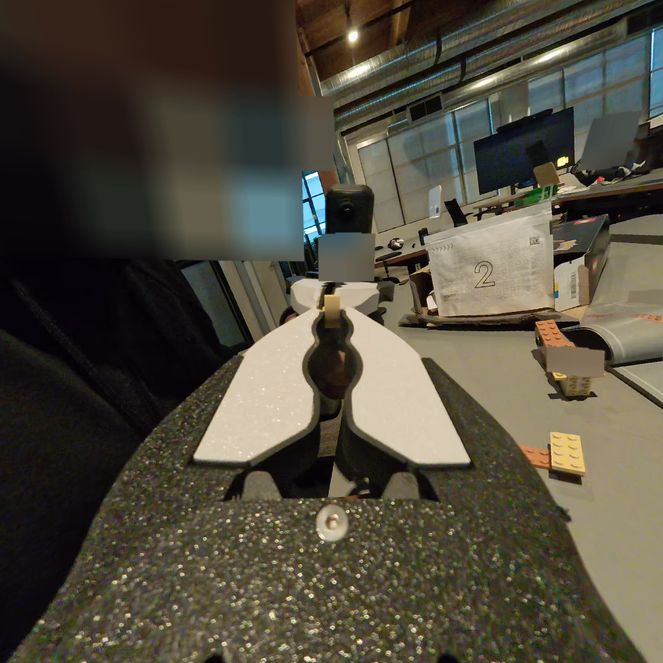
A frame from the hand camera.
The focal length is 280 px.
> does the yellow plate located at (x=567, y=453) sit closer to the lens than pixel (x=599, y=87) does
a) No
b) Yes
b
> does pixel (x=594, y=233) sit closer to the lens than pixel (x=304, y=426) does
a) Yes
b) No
b
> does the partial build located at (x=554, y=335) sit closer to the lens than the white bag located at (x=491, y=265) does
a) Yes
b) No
a
